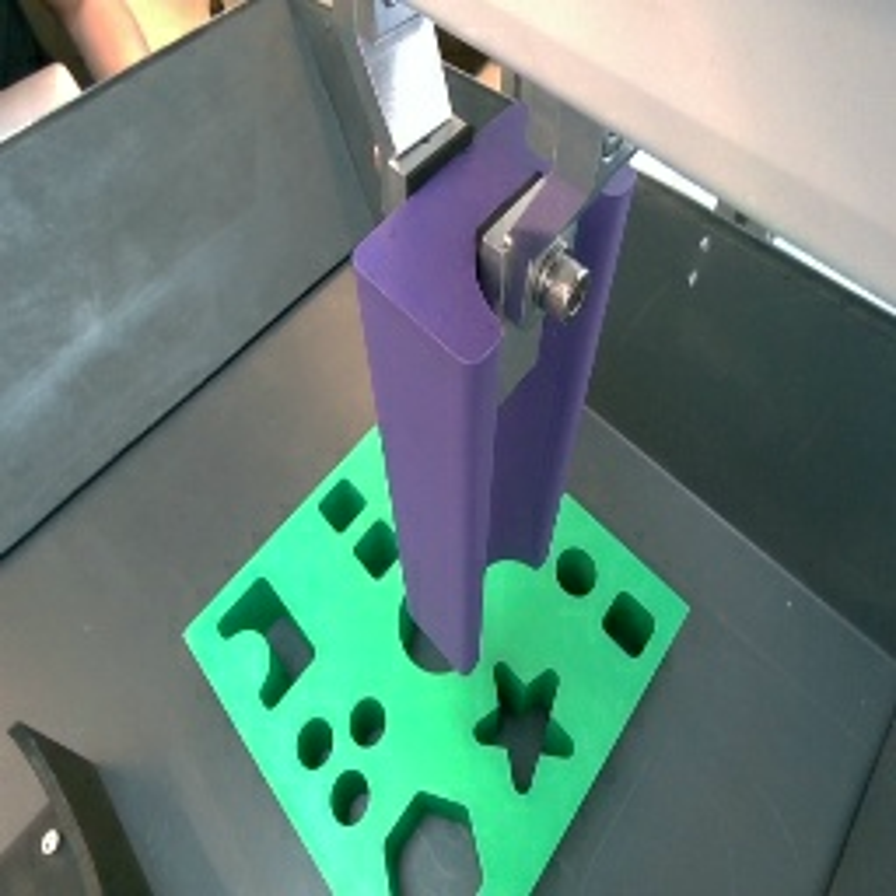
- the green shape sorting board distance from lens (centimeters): 38.7
